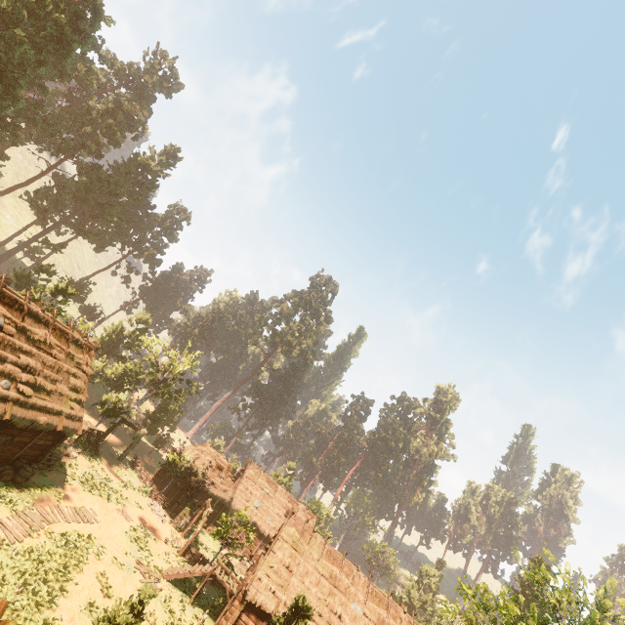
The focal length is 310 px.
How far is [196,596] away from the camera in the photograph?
847 inches

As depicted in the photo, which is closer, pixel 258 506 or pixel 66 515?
pixel 66 515

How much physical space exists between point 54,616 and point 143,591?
4.40m

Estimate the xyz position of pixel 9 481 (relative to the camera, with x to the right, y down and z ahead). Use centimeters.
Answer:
(-1725, 964, 1778)

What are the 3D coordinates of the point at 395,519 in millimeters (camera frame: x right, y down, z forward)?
(20490, 50686, 76688)

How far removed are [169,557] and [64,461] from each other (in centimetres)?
1084

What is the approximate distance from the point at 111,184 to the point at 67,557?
1961 inches

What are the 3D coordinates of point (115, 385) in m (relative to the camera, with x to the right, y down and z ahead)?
(-26.15, 9.67, 41.53)

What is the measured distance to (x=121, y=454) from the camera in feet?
111

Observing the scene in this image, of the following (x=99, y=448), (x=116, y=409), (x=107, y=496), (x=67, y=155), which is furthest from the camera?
(x=67, y=155)

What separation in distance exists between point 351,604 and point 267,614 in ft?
19.4

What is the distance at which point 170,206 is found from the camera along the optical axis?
6488 cm

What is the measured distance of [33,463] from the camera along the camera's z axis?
1941 cm

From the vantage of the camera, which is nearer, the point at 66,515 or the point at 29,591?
the point at 29,591

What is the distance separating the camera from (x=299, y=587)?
813 inches

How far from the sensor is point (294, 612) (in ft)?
59.2

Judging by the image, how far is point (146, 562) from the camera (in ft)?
68.7

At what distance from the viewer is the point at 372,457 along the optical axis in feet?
262

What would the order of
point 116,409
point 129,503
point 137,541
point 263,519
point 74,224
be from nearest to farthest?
1. point 137,541
2. point 129,503
3. point 116,409
4. point 263,519
5. point 74,224

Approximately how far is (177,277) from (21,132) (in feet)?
116

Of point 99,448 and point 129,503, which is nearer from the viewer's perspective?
point 129,503

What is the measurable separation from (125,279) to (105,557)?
55109 mm

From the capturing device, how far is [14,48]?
26312 millimetres
